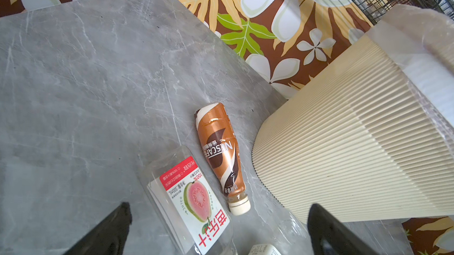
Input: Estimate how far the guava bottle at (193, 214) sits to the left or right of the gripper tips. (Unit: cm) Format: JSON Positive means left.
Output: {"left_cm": 2.8}
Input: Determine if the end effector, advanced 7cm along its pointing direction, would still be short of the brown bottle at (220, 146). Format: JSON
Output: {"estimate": true}
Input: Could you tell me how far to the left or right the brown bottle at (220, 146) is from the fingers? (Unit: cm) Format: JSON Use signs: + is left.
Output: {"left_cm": -0.3}
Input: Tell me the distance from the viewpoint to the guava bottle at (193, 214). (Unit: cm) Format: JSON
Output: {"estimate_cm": 20.3}
